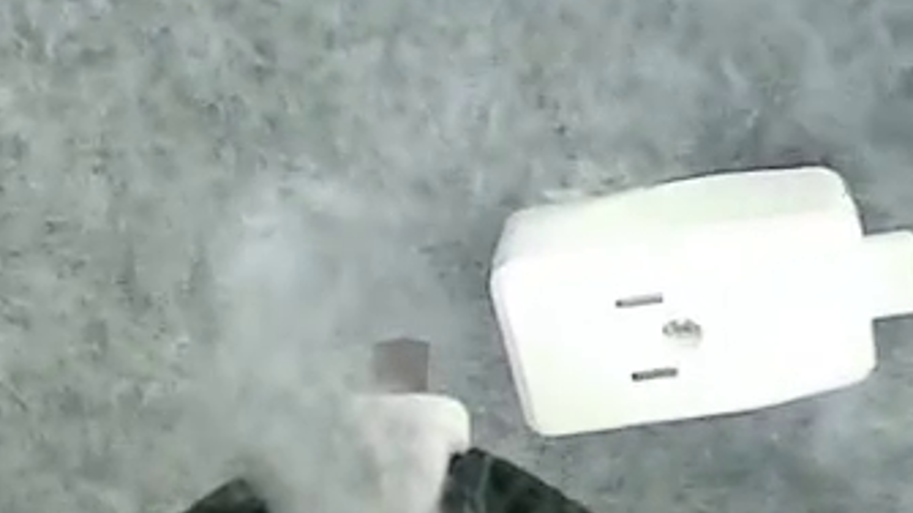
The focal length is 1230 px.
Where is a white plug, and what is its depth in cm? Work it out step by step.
Pixel: (704, 296)
Opposite edges: (690, 182), (732, 413)
Size in pixels = sqrt((732 - 690)^2 + (413 - 182)^2) = 235 px
True size ≈ 3.3 cm
Depth = focal length * true size / size in pixels = 1230 * 3.3 / 235 = 17.3 cm
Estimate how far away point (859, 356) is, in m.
0.169
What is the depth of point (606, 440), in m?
0.200
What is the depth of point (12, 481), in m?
0.206
